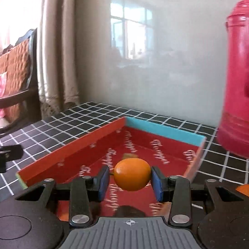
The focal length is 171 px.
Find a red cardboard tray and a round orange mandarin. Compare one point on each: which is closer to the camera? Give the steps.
Red cardboard tray: pixel (76, 151), depth ≈ 25.0 cm
Round orange mandarin: pixel (132, 175), depth ≈ 11.6 cm
Depths: 11.6 < 25.0
Answer: round orange mandarin
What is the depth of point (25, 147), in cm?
33.0
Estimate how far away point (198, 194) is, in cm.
8.4
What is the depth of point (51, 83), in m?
0.599
